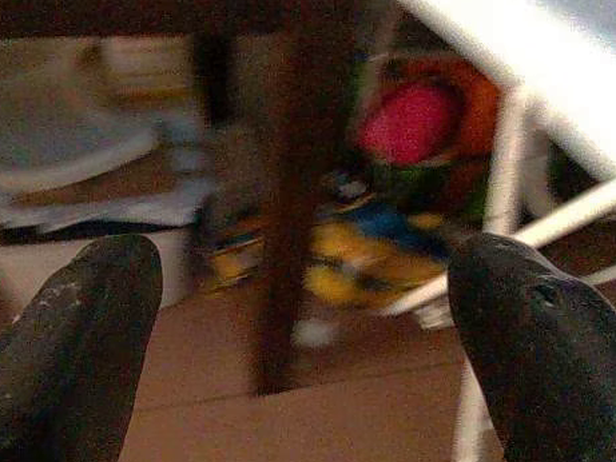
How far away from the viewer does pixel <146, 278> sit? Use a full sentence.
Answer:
The range from the camera to pixel <146, 278> is 9.5 centimeters.
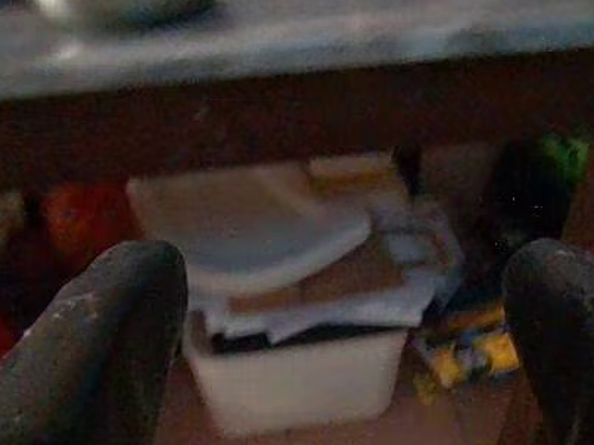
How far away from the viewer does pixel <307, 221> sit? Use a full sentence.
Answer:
The range from the camera to pixel <307, 221> is 85.7 centimeters.
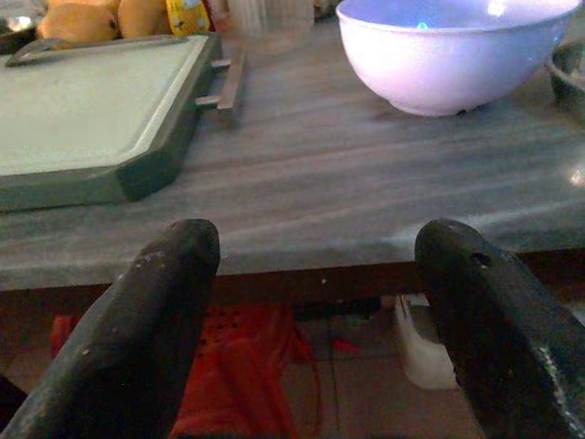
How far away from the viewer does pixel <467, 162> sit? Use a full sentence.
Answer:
The range from the camera to pixel <467, 162> is 22.3 centimeters.
